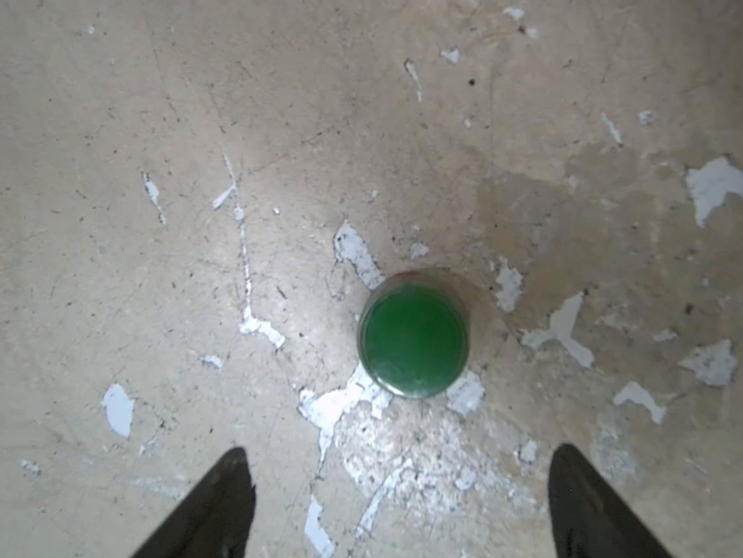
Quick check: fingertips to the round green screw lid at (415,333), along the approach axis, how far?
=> 3.5 cm
